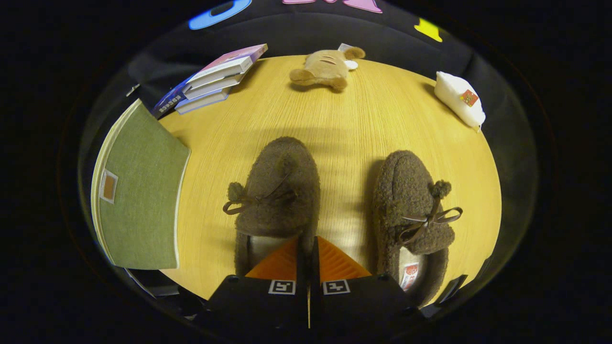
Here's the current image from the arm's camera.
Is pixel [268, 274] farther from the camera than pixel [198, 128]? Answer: No
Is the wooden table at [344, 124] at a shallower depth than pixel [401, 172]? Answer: No
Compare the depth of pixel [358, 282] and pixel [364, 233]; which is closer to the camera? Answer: Pixel [358, 282]
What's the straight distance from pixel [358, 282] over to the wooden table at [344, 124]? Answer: 248 millimeters
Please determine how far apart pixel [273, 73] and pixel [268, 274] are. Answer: 493 millimeters
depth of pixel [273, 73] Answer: 342 millimeters
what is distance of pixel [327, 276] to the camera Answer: 78 millimeters
